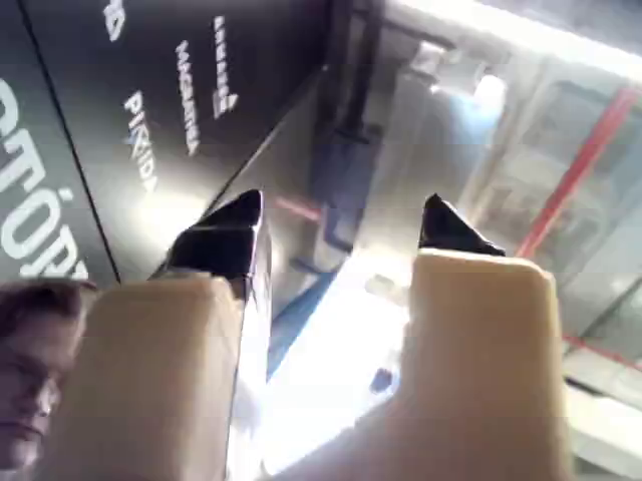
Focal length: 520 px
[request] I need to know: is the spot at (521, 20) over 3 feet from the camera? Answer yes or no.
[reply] yes
